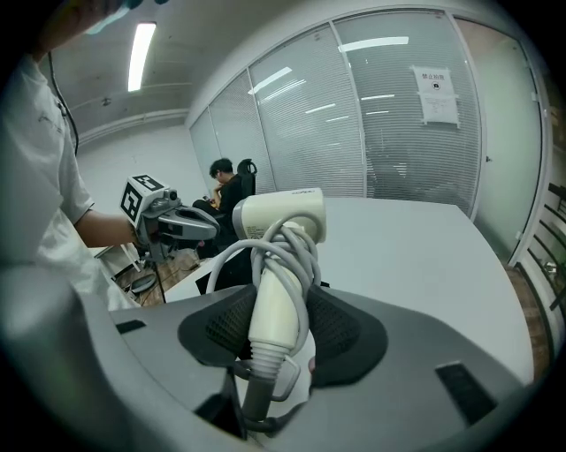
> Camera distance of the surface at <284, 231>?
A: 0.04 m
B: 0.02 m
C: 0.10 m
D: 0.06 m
C
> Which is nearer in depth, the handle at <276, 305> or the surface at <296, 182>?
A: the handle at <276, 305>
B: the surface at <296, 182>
A
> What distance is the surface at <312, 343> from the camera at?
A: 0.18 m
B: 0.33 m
A
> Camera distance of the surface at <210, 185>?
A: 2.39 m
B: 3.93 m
A
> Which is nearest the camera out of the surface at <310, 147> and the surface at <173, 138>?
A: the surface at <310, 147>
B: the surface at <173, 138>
A
